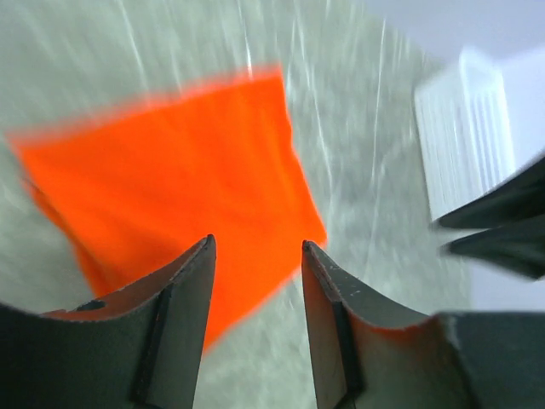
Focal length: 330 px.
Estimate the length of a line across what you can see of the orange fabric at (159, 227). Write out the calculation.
Real span ≈ 22.4 cm
Endpoints: (75, 251), (307, 186)
Span in the image = √((307 - 75)² + (251 - 186)²) = 241 px
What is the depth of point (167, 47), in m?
0.297
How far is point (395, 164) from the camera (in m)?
0.568
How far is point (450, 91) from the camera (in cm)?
56.0
